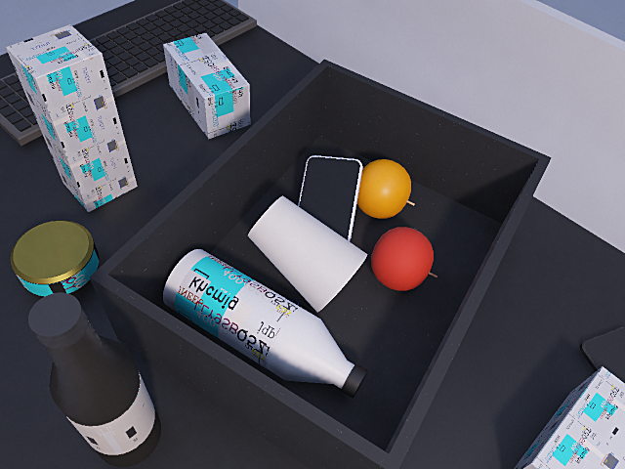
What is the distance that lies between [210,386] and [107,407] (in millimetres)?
123

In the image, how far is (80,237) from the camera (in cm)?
59.8

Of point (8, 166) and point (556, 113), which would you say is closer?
point (8, 166)

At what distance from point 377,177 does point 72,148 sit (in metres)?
0.341

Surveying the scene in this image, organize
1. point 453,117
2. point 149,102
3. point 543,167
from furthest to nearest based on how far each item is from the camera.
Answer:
point 149,102 → point 453,117 → point 543,167

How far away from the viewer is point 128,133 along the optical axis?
2.468 feet

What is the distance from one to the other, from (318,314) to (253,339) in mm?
107

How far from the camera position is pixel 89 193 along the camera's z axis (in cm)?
64.5

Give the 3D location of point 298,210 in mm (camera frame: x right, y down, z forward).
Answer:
(-15, -25, 557)

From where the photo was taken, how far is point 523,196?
570 mm

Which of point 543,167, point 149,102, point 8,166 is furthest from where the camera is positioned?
point 149,102

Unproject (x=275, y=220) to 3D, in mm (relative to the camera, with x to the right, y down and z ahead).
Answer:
(-37, -14, 543)

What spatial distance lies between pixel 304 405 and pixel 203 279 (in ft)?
0.585

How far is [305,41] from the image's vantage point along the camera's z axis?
3.562 feet

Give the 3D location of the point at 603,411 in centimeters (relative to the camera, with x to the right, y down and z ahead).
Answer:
(26.2, 16.0, 48.8)

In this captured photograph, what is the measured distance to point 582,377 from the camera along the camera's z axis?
581mm

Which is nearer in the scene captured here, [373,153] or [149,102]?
[373,153]

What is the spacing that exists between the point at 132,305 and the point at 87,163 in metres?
0.233

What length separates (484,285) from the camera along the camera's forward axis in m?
0.498

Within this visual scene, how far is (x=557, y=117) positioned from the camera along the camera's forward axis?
80.3 cm

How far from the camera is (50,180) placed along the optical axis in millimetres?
690

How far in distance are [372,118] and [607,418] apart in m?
0.424
